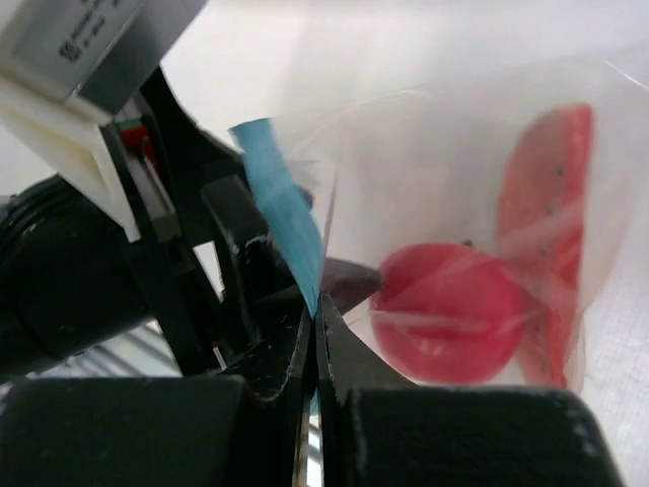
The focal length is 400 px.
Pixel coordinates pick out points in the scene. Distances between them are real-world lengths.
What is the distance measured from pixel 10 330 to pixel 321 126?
257 millimetres

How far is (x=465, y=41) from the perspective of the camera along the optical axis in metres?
0.276

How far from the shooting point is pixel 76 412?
0.104 ft

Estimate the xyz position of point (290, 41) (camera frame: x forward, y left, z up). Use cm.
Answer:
(34.7, 3.0, 18.1)

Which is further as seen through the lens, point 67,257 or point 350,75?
point 350,75

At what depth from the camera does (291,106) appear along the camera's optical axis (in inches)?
13.40

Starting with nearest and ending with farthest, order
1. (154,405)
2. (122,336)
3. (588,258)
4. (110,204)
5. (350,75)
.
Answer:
(154,405)
(110,204)
(588,258)
(350,75)
(122,336)

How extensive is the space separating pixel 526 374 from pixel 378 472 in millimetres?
257

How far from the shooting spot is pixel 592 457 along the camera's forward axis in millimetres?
31

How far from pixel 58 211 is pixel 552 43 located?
28.8 cm

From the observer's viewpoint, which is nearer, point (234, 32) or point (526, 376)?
point (526, 376)

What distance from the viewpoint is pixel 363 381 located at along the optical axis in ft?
0.239

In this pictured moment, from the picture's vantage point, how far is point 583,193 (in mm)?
238

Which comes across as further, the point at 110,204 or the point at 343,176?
the point at 343,176

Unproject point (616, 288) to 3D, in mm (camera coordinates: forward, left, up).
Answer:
(226, -168, -24)

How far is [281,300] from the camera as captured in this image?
13.8 cm

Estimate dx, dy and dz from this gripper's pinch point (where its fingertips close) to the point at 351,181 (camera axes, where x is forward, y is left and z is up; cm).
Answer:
(16.5, -2.5, 7.2)

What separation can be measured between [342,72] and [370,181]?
0.308 ft

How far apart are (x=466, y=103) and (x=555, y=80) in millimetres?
54

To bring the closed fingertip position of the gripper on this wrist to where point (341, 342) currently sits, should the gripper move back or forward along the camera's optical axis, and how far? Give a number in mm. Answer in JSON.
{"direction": "back", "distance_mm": 53}

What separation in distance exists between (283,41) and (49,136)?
0.942ft

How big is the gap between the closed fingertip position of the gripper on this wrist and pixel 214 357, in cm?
4.6

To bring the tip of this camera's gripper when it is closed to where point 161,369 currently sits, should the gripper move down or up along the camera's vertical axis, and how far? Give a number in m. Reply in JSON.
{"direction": "down", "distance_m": 0.100}

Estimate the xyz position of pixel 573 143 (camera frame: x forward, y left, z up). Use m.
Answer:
(0.242, -0.153, 0.063)

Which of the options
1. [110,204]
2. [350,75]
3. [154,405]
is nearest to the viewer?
[154,405]

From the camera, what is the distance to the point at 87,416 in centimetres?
3.2

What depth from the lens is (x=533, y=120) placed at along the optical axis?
25.2cm
